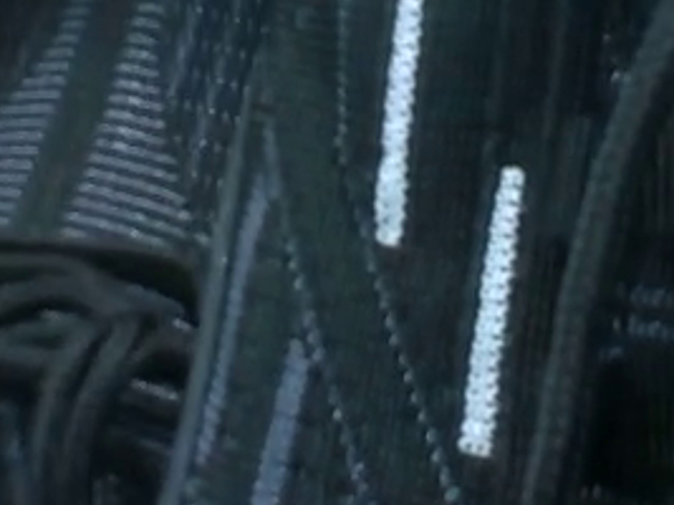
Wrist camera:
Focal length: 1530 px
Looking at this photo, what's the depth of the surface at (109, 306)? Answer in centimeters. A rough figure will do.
Looks like 20 centimeters.

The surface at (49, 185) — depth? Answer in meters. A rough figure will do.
0.23 meters or so.

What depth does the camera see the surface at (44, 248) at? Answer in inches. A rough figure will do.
Around 8 inches.

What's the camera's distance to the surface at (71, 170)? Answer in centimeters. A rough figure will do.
23 centimeters.

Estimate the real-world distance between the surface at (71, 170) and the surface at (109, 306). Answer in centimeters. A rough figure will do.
Just about 3 centimeters.

